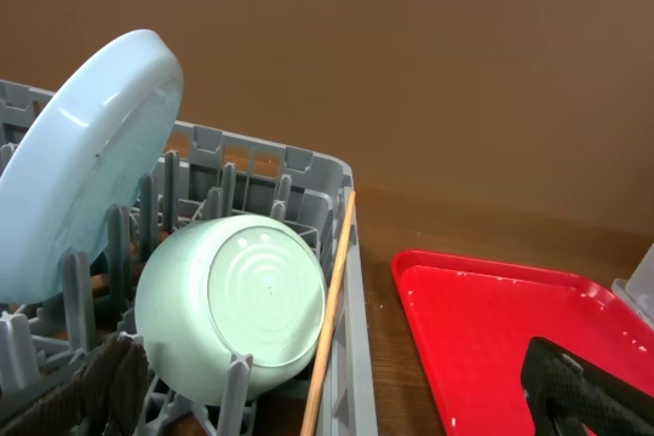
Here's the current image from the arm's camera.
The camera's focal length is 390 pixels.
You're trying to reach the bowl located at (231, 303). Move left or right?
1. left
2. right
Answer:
1.
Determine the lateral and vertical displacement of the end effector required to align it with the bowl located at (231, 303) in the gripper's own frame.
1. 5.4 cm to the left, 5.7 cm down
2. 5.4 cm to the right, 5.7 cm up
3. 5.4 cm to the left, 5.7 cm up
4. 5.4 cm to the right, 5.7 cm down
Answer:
1.
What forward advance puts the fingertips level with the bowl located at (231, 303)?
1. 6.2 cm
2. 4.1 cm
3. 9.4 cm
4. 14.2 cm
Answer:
3.
